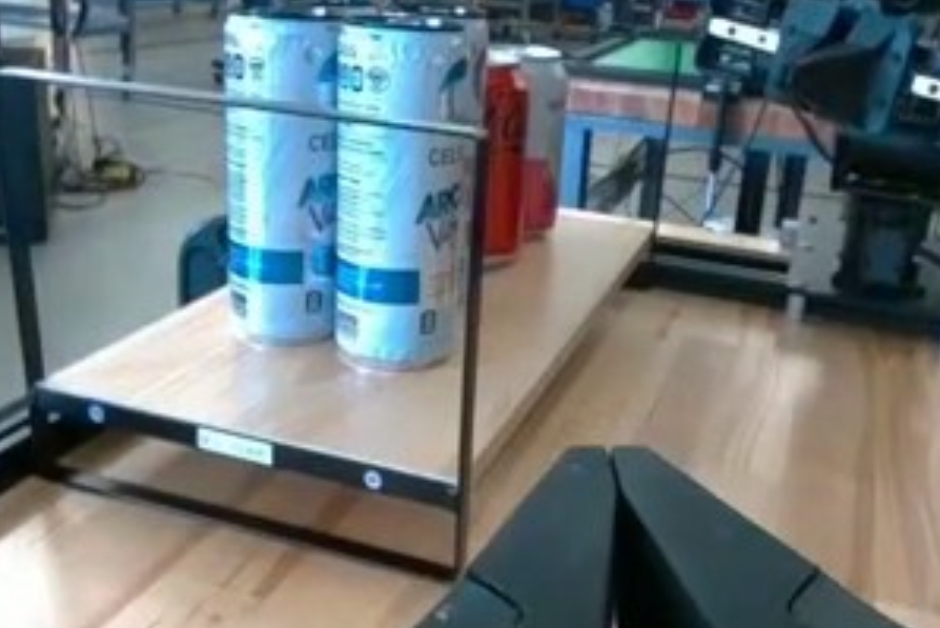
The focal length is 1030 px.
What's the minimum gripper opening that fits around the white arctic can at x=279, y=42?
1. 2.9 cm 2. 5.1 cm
2
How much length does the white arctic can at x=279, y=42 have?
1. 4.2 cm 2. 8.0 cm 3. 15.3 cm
3
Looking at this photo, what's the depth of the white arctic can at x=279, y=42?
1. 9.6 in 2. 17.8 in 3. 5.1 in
2
